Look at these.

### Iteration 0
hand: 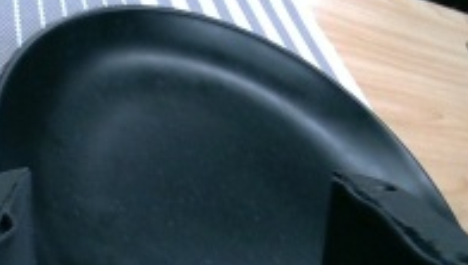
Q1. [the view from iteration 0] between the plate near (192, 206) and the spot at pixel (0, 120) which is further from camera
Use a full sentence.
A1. As for the plate near (192, 206) and the spot at pixel (0, 120), the farther away is the plate near (192, 206).


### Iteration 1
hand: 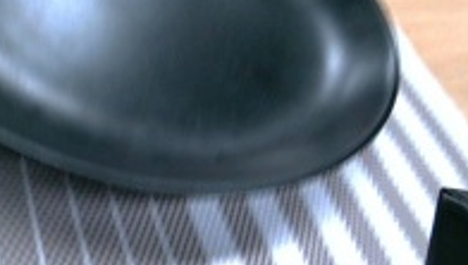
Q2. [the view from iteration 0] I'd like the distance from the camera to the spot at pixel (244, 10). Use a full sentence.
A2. The camera is separated from the spot at pixel (244, 10) by 36.6 cm.


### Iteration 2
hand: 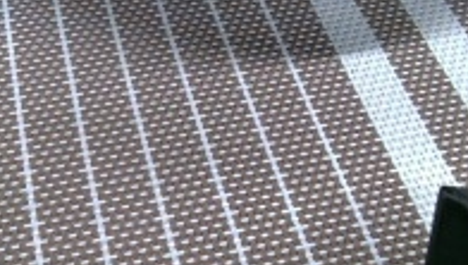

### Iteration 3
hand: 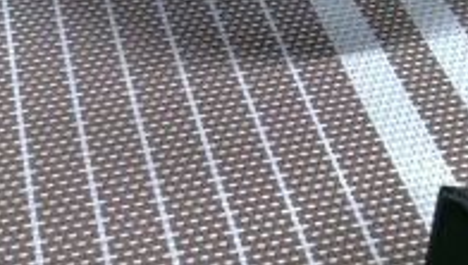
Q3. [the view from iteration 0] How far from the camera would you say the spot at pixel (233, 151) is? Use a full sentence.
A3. From where the picture was taken, the spot at pixel (233, 151) is about 24.2 cm away.

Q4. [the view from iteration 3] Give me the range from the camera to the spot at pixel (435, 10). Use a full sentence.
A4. The z-distance from the camera to the spot at pixel (435, 10) is 14.5 cm.


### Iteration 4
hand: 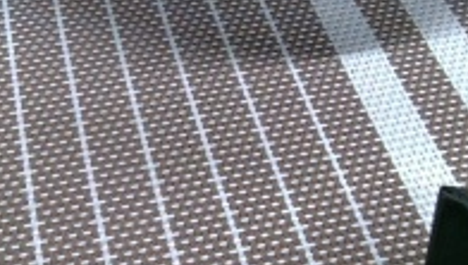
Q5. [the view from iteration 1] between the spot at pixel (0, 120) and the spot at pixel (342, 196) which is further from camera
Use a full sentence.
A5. Seen from the camera, of the spot at pixel (0, 120) and the spot at pixel (342, 196) the further one is the spot at pixel (342, 196).


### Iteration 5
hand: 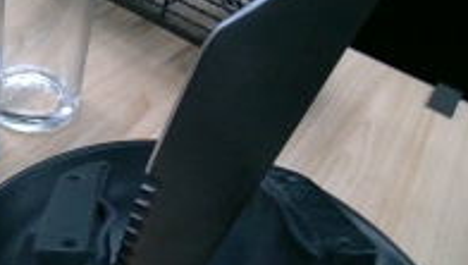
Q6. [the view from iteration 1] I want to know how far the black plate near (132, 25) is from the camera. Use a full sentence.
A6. The black plate near (132, 25) lies at roughly 21.2 cm from the camera.

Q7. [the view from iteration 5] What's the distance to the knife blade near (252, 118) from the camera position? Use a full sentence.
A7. The knife blade near (252, 118) is at a depth of 8.1 cm.

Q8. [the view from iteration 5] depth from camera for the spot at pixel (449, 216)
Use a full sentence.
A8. Looking through the camera, the spot at pixel (449, 216) is about 34.5 cm away.

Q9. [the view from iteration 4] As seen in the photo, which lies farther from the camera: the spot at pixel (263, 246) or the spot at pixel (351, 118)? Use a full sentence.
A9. Comparing how far the spot at pixel (263, 246) and the spot at pixel (351, 118) are from the camera, the farther is the spot at pixel (351, 118).

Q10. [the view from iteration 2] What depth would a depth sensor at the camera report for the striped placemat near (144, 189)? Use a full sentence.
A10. By my estimate, the striped placemat near (144, 189) is 10.5 cm from the camera.

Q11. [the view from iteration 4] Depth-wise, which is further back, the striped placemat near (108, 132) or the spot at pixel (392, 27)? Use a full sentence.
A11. Of the striped placemat near (108, 132) and the spot at pixel (392, 27), the more remote from the camera is the spot at pixel (392, 27).

